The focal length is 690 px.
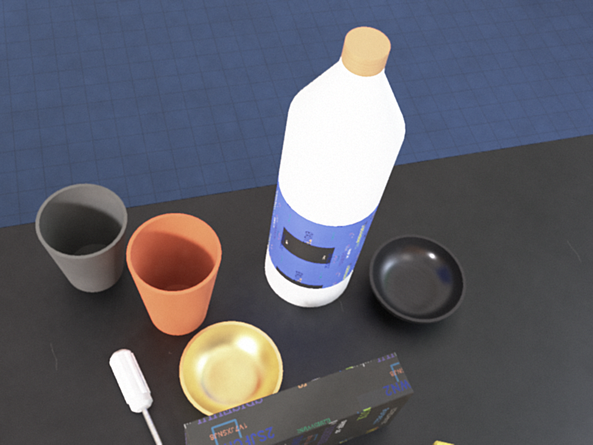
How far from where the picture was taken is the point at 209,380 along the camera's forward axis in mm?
637

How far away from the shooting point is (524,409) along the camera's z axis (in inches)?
26.01

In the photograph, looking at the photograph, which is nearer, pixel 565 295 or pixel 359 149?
pixel 359 149

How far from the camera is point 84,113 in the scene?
1.571 metres

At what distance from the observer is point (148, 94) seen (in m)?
1.621

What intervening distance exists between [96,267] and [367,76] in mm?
309

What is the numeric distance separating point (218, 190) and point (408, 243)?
0.833 meters

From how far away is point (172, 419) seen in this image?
61.8 cm

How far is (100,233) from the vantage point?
686 millimetres

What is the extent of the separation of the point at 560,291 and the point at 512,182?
0.465 ft

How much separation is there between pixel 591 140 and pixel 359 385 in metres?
0.489

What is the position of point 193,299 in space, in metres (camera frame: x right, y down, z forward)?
(-0.086, 0.065, 0.584)

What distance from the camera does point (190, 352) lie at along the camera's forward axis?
2.070 ft

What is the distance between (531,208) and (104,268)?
0.472m

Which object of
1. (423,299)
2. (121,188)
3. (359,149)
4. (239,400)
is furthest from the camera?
(121,188)

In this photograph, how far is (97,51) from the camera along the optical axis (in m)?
1.674

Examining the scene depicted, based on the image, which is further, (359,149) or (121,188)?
(121,188)

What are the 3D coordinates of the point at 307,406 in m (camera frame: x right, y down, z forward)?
(0.009, 0.144, 0.543)

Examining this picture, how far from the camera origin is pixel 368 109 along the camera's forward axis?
0.475m

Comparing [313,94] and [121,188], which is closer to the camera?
[313,94]

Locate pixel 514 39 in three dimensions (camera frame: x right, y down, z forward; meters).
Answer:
(0.585, -0.491, 1.866)

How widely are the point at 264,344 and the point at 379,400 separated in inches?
5.35

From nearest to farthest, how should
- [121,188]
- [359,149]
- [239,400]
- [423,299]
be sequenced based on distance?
[359,149] → [239,400] → [423,299] → [121,188]
